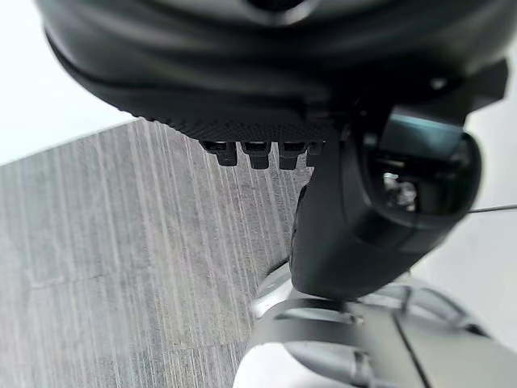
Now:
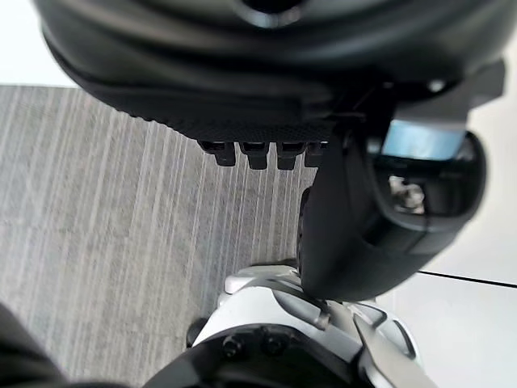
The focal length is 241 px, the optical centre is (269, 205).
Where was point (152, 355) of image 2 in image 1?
[206, 367]
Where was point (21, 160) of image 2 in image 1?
[42, 226]
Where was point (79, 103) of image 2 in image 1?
[70, 157]
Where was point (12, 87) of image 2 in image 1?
[12, 164]
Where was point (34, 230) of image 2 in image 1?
[74, 284]
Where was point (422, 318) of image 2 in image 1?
[458, 269]
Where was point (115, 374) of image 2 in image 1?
out of view
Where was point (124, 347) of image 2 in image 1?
[180, 365]
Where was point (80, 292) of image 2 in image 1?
[128, 326]
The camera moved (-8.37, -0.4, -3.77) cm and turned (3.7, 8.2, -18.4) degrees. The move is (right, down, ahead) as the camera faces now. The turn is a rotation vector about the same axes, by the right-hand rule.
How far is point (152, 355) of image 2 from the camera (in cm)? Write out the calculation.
Match in image 1: (206, 367)
Lens distortion: small
With the camera's turn undone = (206, 367) rotated by (-3.7, -8.2, 18.4) degrees = (107, 365)
Parallax in x = 107 - 152 = -45 px
Pixels from centre = 107 - 269 = -162 px
Depth = (focal length · move right - pixels from centre · move ahead) / parallax = (241 · (-8.37) - (-162) · (-3.77)) / (-45) = (-2017.17 - 610.74) / (-45) = -2627.91 / (-45) = 58.4 cm
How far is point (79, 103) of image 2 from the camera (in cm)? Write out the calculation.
Match in image 1: (70, 157)
Lens distortion: small
With the camera's turn undone = (70, 157) rotated by (-3.7, -8.2, 18.4) degrees = (37, 95)
Parallax in x = 37 - 79 = -42 px
Pixels from centre = 37 - 269 = -232 px
Depth = (focal length · move right - pixels from centre · move ahead) / parallax = (241 · (-8.37) - (-232) · (-3.77)) / (-42) = (-2017.17 - 874.64) / (-42) = -2891.81 / (-42) = 68.9 cm
